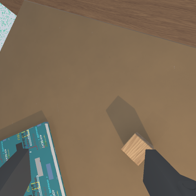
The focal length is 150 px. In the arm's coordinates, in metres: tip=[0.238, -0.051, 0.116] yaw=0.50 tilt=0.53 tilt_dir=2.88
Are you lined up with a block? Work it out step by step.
Block: pixel (136, 148)
Spot straight below the gripper: (126, 139)
Offset right in the image: about 0.019 m
Offset up in the image: about -0.008 m
Image right, in the arm's axes = (cos(yaw), sin(yaw)) = (cos(0.50), sin(0.50)) = (0.878, 0.479)
Image up, in the arm's axes = (-sin(yaw), cos(yaw)) = (-0.479, 0.878)
Move = offset right * image right + offset up * image up = 0.019 * (0.878, 0.479) + (-0.008) * (-0.479, 0.878) = (0.021, 0.002) m
Goal = tip + move = (0.238, -0.051) + (0.021, 0.002) = (0.259, -0.049) m
Length of the move = sqrt(0.021^2 + 0.002^2) = 0.021 m
Lined up (within 0.02 m)? 0.021 >= 0.02, so no
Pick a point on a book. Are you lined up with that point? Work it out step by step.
Book: pixel (38, 157)
Spot straight below the gripper: (126, 139)
Offset right in the image: about -0.164 m
Offset up in the image: about -0.040 m
Image right, in the arm's axes = (cos(yaw), sin(yaw)) = (cos(0.50), sin(0.50)) = (0.878, 0.479)
Image up, in the arm's axes = (-sin(yaw), cos(yaw)) = (-0.479, 0.878)
Move = offset right * image right + offset up * image up = -0.164 * (0.878, 0.479) + (-0.040) * (-0.479, 0.878) = (-0.125, -0.114) m
Goal = tip + move = (0.238, -0.051) + (-0.125, -0.114) = (0.113, -0.165) m
Length of the move = sqrt((-0.125)^2 + (-0.114)^2) = 0.169 m
Lined up (within 0.02 m)? 0.169 >= 0.02, so no
